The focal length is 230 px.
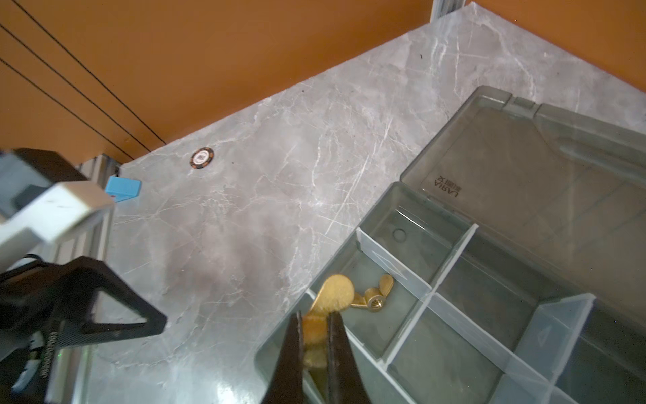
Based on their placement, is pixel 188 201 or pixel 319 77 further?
pixel 319 77

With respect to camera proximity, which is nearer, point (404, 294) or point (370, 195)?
point (404, 294)

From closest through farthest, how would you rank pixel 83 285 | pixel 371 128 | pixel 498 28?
pixel 83 285, pixel 371 128, pixel 498 28

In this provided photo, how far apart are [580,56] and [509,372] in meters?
0.40

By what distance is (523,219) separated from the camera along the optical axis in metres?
0.23

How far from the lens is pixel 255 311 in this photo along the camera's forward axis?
0.24 metres

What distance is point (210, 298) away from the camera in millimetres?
259

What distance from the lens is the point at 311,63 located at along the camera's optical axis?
452 mm

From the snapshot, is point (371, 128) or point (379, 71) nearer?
point (371, 128)

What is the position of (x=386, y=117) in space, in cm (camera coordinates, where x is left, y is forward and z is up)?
(-10.4, 33.0, 10.6)

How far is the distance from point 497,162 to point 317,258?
23.2 cm

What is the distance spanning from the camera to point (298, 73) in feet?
1.50

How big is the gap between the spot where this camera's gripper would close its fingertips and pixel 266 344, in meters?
0.11

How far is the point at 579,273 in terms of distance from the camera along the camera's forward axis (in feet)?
0.65

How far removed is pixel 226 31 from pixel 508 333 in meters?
0.50

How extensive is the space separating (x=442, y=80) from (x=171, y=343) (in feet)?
1.56

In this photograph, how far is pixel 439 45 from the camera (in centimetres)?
37.9

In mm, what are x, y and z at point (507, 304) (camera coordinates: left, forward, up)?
(-168, 197, -89)

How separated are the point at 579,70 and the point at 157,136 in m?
0.69

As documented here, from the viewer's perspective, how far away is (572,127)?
10.15 inches

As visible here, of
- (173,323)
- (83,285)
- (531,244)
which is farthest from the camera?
(173,323)

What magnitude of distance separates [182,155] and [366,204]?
31.8cm

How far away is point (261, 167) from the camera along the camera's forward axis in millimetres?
335

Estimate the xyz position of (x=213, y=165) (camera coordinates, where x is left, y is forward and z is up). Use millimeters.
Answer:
(161, 359, 45)

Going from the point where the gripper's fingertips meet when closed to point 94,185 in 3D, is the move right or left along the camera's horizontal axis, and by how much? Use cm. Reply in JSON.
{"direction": "left", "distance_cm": 14.3}

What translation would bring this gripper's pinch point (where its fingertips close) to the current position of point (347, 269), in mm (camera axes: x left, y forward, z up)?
(-34, 143, -22)

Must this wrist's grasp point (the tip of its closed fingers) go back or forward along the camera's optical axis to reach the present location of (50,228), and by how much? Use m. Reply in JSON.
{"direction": "forward", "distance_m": 0.031}
